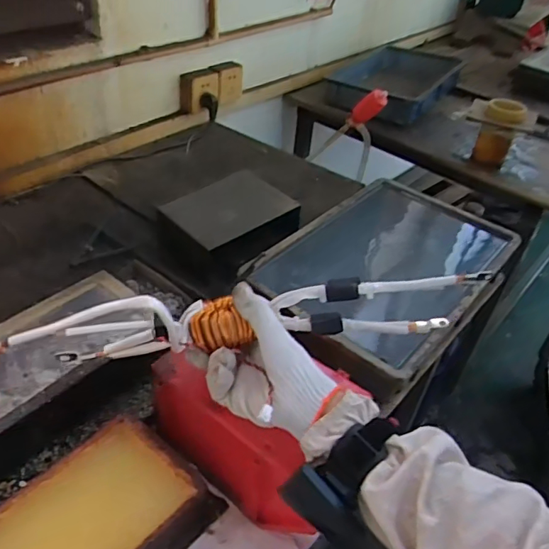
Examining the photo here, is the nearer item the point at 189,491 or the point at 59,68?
the point at 189,491

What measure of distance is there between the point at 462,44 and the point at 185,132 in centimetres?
129.0

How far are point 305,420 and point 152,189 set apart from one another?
2.443ft

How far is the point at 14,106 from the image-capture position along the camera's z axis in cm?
97.3

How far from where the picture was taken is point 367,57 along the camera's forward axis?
1781 millimetres

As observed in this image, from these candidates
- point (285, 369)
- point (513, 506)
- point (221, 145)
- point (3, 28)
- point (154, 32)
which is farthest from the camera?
point (221, 145)

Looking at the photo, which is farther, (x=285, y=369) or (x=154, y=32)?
(x=154, y=32)

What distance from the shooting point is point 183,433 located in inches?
22.48

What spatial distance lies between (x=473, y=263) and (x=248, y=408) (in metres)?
0.628

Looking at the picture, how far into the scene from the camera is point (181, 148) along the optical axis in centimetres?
123.7

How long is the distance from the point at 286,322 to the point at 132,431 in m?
0.206

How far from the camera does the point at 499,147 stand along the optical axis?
4.314 ft

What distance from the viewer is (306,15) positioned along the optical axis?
1494 millimetres

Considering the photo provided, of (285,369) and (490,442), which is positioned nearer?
(285,369)

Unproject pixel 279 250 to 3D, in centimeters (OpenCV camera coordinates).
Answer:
(0.8, -3.9, 82.7)

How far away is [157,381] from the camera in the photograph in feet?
1.872

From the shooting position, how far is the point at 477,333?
1.625 m

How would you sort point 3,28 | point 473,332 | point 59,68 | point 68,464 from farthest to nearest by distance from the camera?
point 473,332 > point 59,68 > point 3,28 > point 68,464

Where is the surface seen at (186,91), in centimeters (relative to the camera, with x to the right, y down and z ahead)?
(-21.3, -44.7, 126.7)

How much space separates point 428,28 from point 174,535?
2.062m

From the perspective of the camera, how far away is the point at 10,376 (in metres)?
0.579

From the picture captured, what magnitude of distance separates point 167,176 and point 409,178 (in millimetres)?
1515

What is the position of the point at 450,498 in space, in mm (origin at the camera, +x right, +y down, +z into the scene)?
(125, 159, 369)
